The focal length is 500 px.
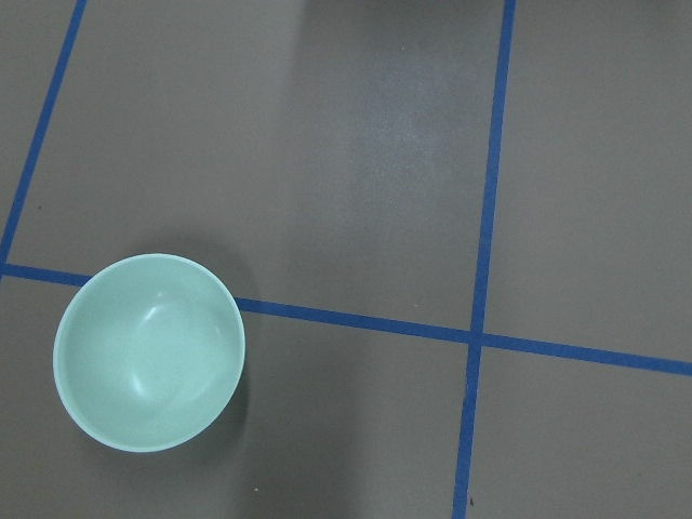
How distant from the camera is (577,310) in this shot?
1.309 ft

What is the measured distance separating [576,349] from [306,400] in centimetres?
21.6

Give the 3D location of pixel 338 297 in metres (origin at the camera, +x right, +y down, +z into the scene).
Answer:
(-0.006, 0.033, 0.407)

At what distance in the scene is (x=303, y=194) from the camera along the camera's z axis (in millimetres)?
427

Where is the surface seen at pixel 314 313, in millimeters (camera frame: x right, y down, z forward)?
(-26, 45, 405)

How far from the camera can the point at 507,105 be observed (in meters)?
0.439

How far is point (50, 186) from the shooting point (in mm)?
435

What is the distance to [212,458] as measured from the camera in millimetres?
383

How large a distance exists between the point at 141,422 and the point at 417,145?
1.027 ft

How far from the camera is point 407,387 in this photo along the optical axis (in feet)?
1.280

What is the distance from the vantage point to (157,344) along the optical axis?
0.398 meters

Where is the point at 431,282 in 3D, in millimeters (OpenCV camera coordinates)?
(70, 20, 407)

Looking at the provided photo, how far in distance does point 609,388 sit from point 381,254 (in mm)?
205

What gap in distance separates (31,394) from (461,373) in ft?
1.122

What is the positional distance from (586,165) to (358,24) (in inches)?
9.45

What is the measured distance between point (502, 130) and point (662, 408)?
0.839ft

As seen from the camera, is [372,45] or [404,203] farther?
[372,45]

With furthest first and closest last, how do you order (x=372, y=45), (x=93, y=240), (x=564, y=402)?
(x=372, y=45) > (x=93, y=240) > (x=564, y=402)

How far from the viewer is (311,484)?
1.236 ft

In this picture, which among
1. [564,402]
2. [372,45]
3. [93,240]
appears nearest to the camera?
[564,402]

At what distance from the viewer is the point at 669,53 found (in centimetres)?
44.5

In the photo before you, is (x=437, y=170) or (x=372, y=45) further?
(x=372, y=45)

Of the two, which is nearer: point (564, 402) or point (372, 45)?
point (564, 402)
